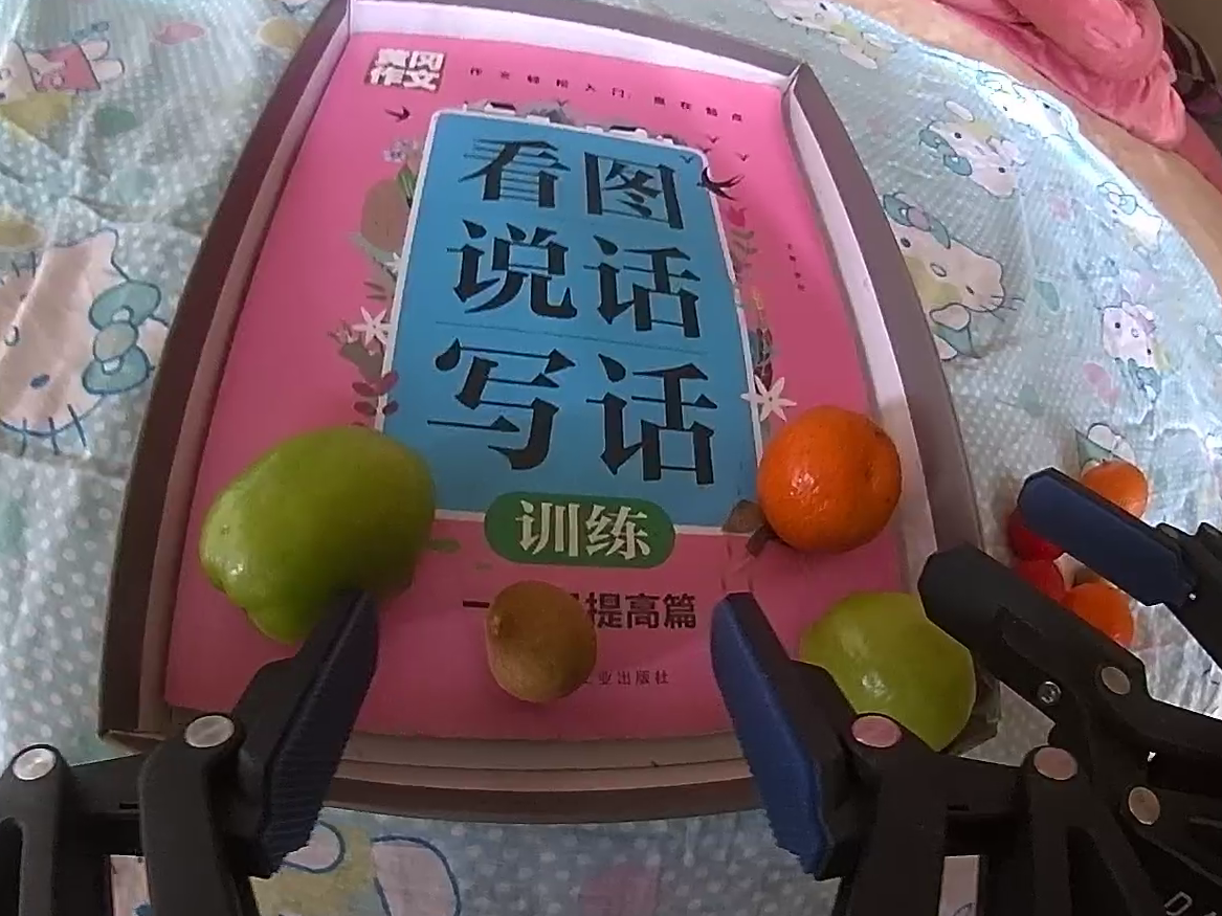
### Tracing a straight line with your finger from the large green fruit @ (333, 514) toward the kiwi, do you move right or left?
Right.

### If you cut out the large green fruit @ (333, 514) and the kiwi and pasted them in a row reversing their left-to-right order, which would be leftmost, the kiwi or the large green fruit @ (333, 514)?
The kiwi.

